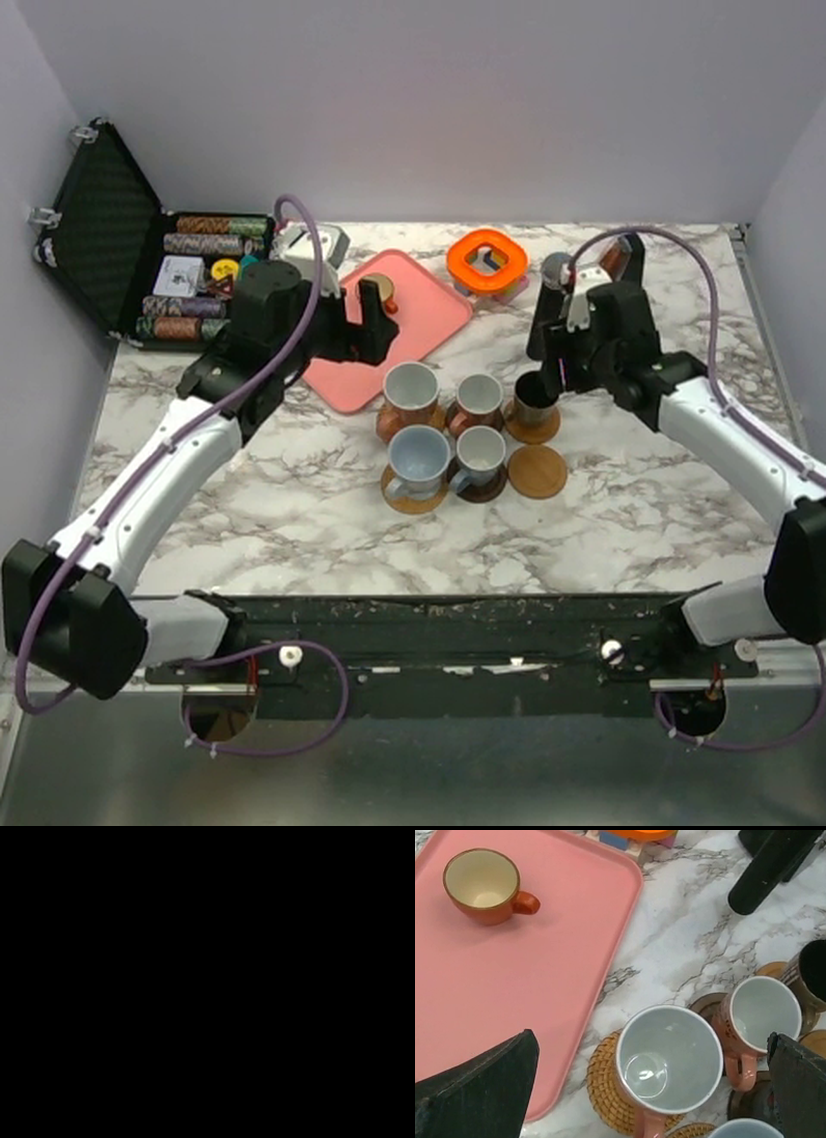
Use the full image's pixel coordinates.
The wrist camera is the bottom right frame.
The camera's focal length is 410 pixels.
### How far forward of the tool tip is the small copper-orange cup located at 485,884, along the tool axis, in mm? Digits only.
230

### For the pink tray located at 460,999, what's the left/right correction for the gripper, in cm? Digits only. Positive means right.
-18.9

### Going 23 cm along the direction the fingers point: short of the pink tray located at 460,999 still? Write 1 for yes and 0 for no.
0

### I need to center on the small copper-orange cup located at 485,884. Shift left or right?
left

